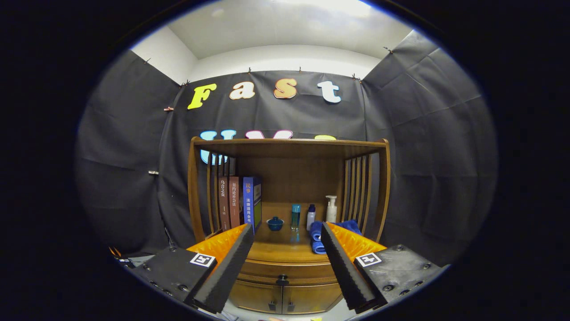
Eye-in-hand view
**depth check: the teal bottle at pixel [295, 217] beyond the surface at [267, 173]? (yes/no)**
No

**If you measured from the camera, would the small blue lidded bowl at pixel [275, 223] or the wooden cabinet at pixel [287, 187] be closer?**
The small blue lidded bowl

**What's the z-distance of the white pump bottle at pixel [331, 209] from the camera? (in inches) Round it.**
23 inches

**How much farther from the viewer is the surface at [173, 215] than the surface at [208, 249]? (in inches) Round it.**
35 inches

